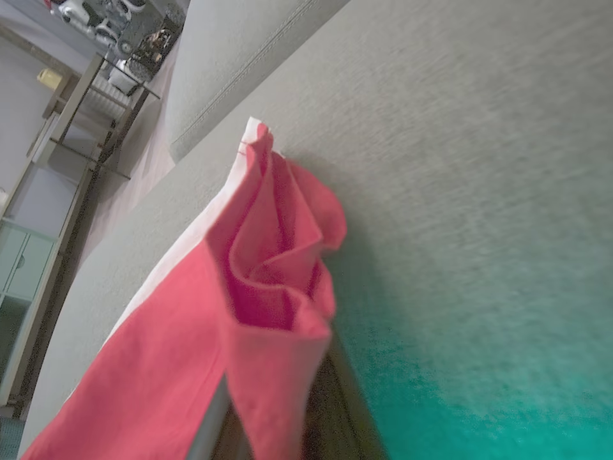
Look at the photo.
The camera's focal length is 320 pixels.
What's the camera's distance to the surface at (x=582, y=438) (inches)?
2.5 inches
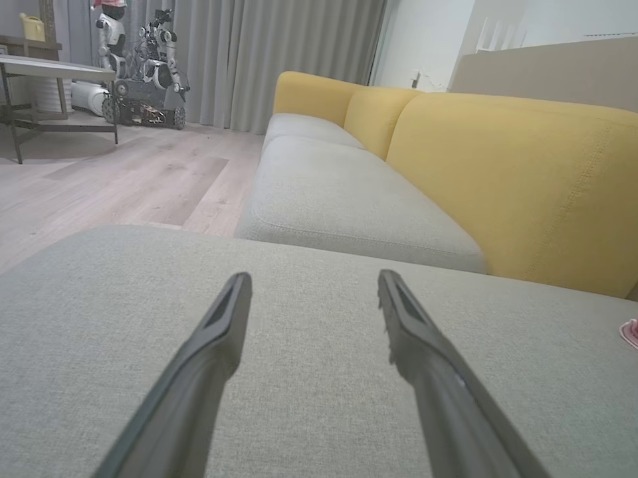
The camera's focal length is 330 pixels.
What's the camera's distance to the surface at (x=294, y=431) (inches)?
8.6 inches
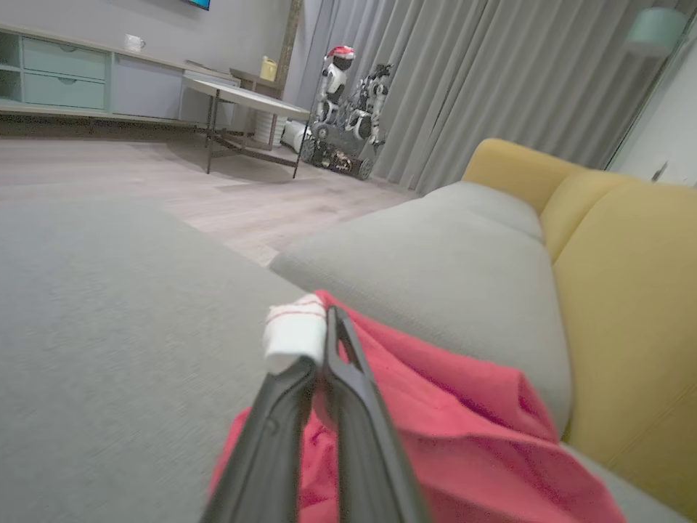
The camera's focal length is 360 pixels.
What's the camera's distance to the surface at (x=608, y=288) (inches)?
29.5 inches
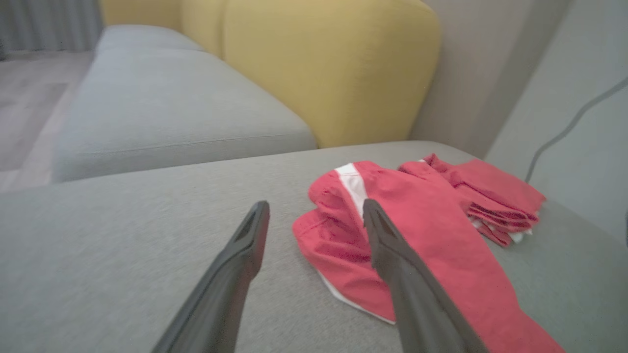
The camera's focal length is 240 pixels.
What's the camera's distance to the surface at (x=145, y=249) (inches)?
8.3 inches
